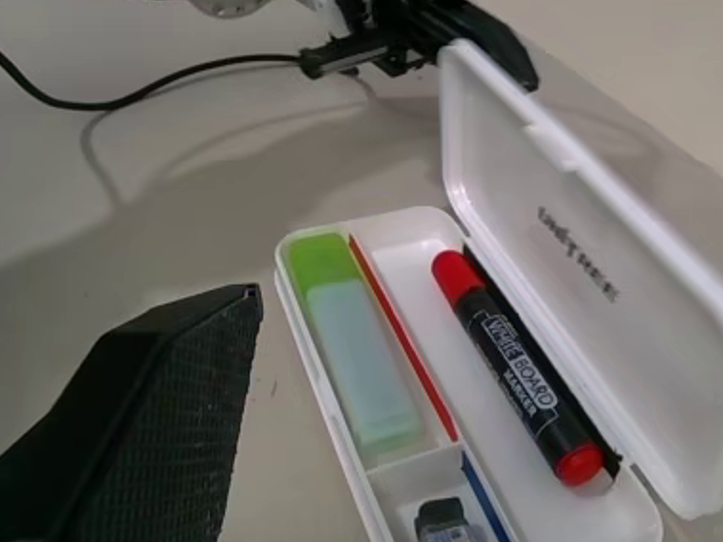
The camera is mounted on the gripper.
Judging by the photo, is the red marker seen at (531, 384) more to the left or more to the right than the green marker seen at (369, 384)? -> Right.
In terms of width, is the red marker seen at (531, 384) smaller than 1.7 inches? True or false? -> True.
